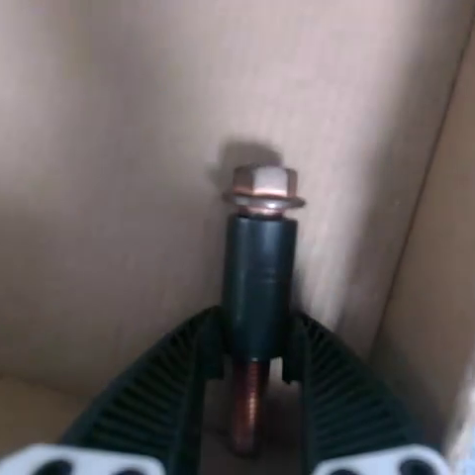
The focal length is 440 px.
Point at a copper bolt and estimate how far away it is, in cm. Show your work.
Position in the image: (249, 375)
Edge pixels: (247, 456), (251, 362)
Apparent span = sqrt((251 - 247)^2 + (456 - 362)^2) = 94 px
Actual span: about 2.5 cm
Distance from the camera = focal length * actual span / apparent span = 440 * 2.5 / 94 = 11.7 cm
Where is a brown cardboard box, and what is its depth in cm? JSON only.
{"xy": [104, 118], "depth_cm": 13.0}
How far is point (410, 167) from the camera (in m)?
0.14
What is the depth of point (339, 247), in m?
0.13
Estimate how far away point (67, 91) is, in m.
0.13
